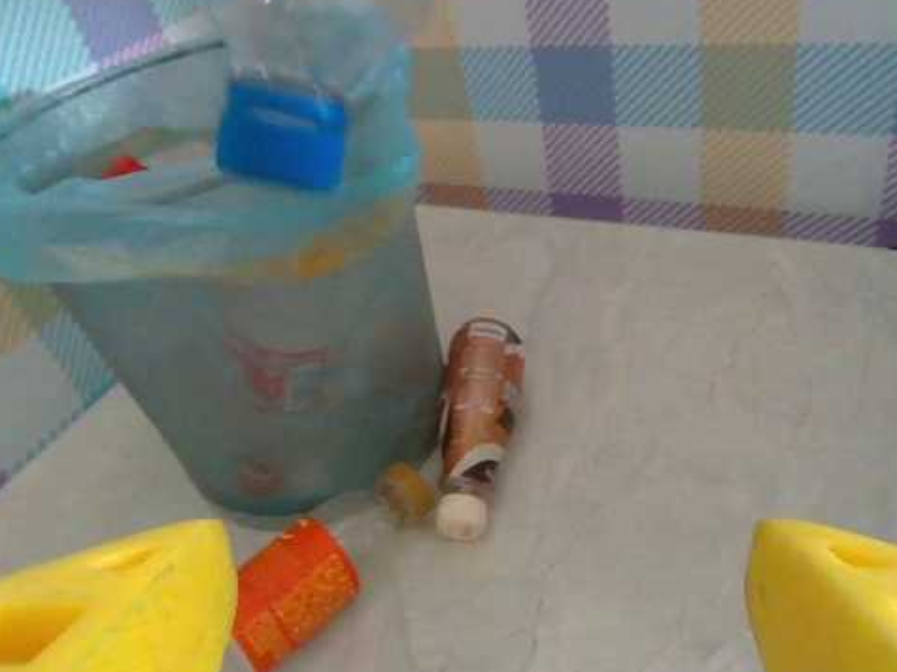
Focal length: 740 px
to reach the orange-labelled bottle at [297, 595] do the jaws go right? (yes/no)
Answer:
No
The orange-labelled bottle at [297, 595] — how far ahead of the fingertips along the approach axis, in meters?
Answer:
Still 0.232 meters.
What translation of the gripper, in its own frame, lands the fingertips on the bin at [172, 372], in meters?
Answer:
The fingertips will meet the bin at [172, 372] after a gripper-frame move of 0.191 meters left, 0.178 meters down and 0.315 meters forward.
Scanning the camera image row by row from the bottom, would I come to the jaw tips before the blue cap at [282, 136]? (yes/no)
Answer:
Yes.
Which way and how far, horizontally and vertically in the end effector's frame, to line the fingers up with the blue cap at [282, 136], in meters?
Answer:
The in-plane displacement from the gripper axis to the blue cap at [282, 136] amounts to 0.048 meters left and 0.026 meters up.
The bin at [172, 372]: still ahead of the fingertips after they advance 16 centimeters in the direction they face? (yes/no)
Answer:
Yes
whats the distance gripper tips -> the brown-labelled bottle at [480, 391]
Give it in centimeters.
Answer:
It's 43.9 centimeters.
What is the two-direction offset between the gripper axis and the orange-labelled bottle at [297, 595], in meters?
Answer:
Move the gripper 0.107 meters left and 0.275 meters down.
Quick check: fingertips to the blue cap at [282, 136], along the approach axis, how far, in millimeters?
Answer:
The blue cap at [282, 136]: 103 millimeters.
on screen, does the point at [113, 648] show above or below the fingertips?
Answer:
The point at [113, 648] appears below the fingertips in the frame.
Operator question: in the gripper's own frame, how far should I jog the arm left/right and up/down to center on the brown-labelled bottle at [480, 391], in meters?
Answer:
The in-plane displacement from the gripper axis to the brown-labelled bottle at [480, 391] amounts to 0.002 meters left and 0.231 meters down.
